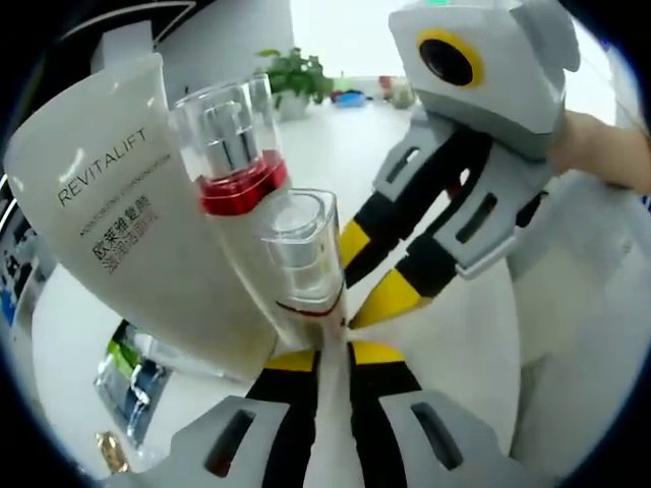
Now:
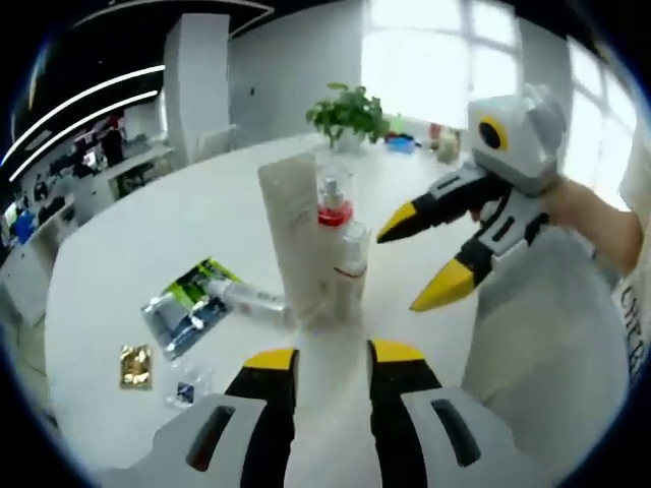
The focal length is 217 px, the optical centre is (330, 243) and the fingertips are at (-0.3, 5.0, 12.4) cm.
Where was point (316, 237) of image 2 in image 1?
[198, 243]
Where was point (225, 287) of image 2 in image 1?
[148, 345]
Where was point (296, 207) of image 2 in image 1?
[116, 197]
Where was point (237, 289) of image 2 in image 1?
[159, 348]
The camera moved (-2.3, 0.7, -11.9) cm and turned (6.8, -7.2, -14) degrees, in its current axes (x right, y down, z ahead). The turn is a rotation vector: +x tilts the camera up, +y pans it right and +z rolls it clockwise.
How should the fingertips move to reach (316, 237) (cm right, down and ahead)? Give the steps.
Same point in image 1: (198, 243)
Lens distortion: large, but it has little effect on this depth
Corrected for the turn = (198, 243) rotated by (-6.8, 7.2, 14) degrees = (233, 241)
Shift in x = 233 - 316 = -83 px
Pixels from centre = 233 - 330 = -97 px
Depth = (focal length * move right - pixels from centre * move ahead) / shift = (217 * (-2.3) - (-97) * (-11.9)) / (-83) = (-499.1 - 1154.3) / (-83) = -1653.4 / (-83) = 19.9 cm
Right of the camera = (x - centre x) * depth / focal length = (316 - 330) * 19.9 / 217 = -1.3 cm
Down from the camera = (y - centre y) * depth / focal length = (237 - 243) * 19.9 / 217 = -0.6 cm
From the fingertips = (right, down, depth) - fingertips = (-1.3, -0.6, 19.9) - (-0.3, 5.0, 12.4) = (-1.0, -5.6, 7.5) cm
Between the fingers? no
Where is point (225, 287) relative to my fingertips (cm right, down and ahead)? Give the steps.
Same point in image 1: (148, 345)
Lens distortion: too large to triangulate
Estimated depth ≈ 24.7 cm
Right of the camera ≈ -13.3 cm
Down from the camera ≈ 5.5 cm
From the fingertips = (right, down, depth) - fingertips = (-13.3, 5.5, 24.7) - (-0.3, 5.0, 12.4) = (-13.0, 0.5, 12.3) cm
Between the fingers? no
